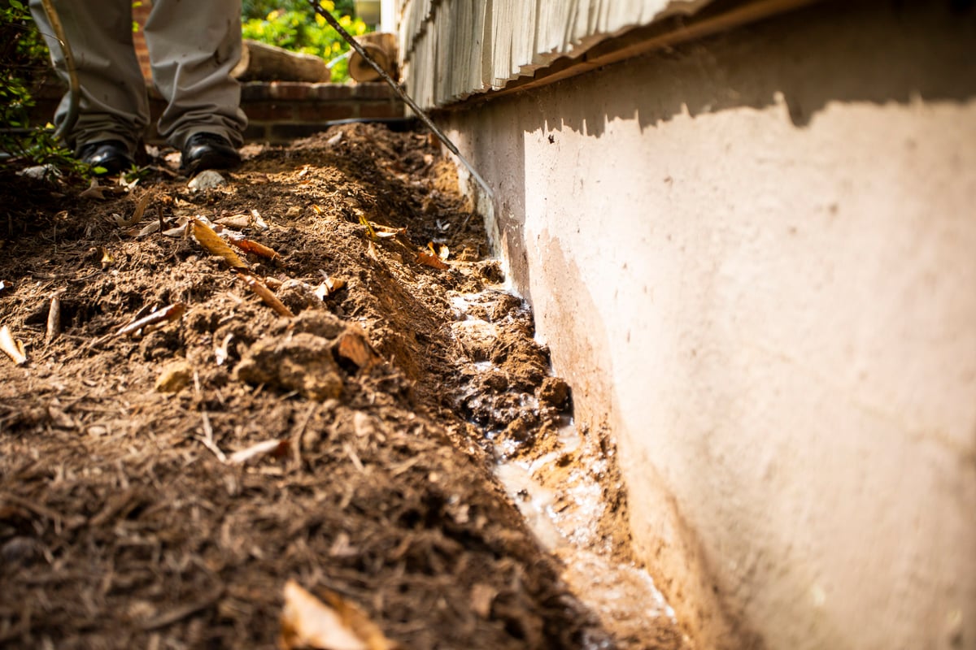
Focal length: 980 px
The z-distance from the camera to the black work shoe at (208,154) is 173 centimetres.
